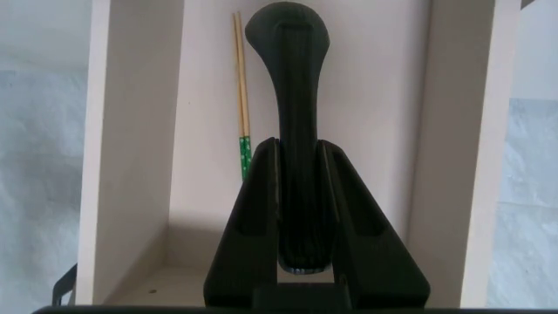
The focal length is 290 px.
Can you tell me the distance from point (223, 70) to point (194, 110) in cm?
6.6

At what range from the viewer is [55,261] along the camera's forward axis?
2.763ft

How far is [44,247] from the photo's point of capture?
0.843 meters

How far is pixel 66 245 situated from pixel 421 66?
3.303 feet

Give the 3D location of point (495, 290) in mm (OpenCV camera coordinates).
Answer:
(530, 326, 683)

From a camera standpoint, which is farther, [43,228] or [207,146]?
[43,228]

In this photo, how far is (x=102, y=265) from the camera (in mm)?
274

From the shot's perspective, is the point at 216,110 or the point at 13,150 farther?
the point at 13,150

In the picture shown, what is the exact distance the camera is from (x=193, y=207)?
1.277 feet

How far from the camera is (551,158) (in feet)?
2.060

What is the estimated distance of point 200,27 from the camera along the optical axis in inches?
14.77

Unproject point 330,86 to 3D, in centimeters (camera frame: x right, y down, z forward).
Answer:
(6.5, -8.6, 35.1)

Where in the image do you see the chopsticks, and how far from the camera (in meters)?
[241, 104], 0.369 meters

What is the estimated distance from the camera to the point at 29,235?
33.34 inches

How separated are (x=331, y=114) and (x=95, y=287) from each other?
1.024ft

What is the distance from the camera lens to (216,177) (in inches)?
15.04

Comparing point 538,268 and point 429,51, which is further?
point 538,268

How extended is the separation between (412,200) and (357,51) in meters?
0.197

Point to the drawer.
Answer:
(131,131)
